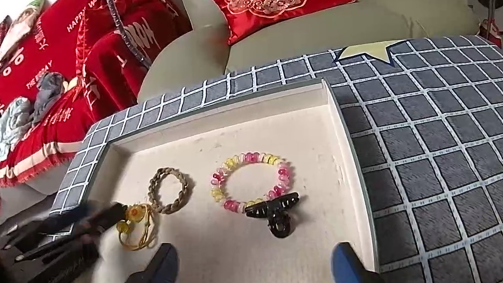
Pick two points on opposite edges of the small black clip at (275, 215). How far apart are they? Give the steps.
Physical size: about 3.0 cm
Opposite edges: (270, 200), (283, 237)
Apparent size = sqrt((283 - 270)^2 + (237 - 200)^2) = 39 px
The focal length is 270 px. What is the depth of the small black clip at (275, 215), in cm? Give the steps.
Distance from the camera = focal length * physical size / apparent size = 270 * 3.0 / 39 = 20.8 cm
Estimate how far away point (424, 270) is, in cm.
14.9
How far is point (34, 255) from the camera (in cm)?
13.1
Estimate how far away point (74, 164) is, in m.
0.393
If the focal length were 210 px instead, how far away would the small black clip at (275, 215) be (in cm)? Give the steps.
Distance from the camera = focal length * physical size / apparent size = 210 * 3.0 / 39 = 16.2 cm
